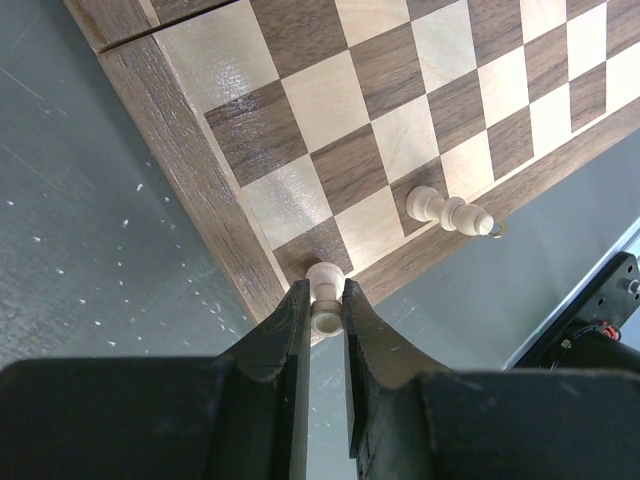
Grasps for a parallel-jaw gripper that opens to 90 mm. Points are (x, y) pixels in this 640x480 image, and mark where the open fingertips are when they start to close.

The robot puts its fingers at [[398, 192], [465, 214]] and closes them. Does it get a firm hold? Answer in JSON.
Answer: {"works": true}

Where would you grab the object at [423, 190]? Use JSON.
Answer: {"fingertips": [[431, 178], [434, 234]]}

